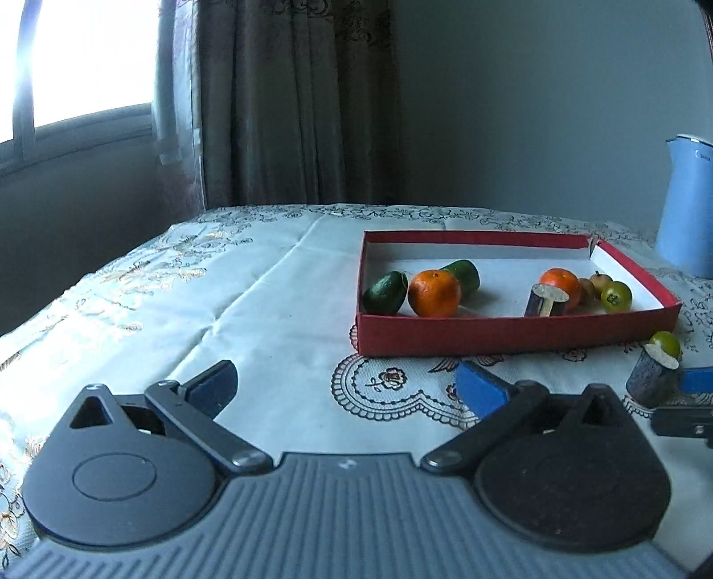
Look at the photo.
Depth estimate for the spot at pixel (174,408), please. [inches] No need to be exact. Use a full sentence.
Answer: From the lens, the spot at pixel (174,408) is about 3 in away.
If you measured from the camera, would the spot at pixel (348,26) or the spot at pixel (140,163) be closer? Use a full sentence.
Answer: Between the spot at pixel (348,26) and the spot at pixel (140,163), the one more in the foreground is the spot at pixel (140,163).
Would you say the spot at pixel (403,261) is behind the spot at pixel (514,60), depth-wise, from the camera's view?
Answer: No
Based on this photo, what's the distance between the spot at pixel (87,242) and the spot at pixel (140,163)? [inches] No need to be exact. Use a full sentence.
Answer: The estimated distance from the spot at pixel (140,163) to the spot at pixel (87,242) is 9 in.
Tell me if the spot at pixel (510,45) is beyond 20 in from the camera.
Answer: Yes
